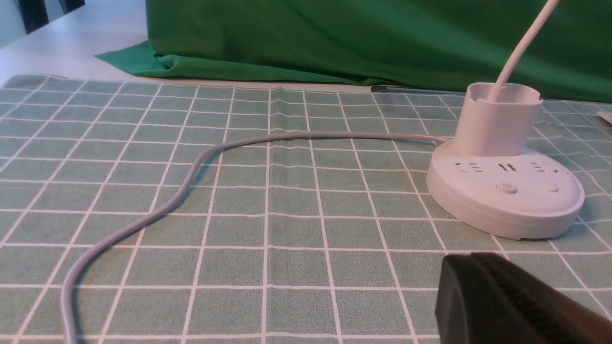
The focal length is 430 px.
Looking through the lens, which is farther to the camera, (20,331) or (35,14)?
(35,14)

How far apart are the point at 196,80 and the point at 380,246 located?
1.289ft

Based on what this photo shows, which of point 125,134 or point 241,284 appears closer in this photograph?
point 241,284

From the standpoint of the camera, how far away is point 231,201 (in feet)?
1.254

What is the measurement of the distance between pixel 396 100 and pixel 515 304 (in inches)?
20.83

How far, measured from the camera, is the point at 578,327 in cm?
8.5

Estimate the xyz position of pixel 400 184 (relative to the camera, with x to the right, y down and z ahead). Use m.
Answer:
(0.091, 0.007, 0.422)

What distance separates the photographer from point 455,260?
0.110 m

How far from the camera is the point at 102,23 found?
31.93 inches

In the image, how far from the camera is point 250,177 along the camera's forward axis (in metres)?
0.416

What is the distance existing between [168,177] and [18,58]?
0.411m

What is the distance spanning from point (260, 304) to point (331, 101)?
353 mm

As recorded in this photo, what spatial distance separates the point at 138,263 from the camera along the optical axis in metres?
0.315

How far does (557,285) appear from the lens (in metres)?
0.322

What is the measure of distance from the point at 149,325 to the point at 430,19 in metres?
0.535

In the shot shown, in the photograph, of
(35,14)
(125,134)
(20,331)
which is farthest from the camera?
(35,14)

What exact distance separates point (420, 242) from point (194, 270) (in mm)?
179

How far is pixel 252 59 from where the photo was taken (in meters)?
0.637

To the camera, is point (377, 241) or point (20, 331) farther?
point (377, 241)

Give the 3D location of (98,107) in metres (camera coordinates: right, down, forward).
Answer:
(-0.251, -0.084, 0.519)

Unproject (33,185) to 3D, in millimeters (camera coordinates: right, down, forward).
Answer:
(-243, 7, 384)

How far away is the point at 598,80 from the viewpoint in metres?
0.636

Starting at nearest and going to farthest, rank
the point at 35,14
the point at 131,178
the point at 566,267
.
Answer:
the point at 566,267 < the point at 131,178 < the point at 35,14
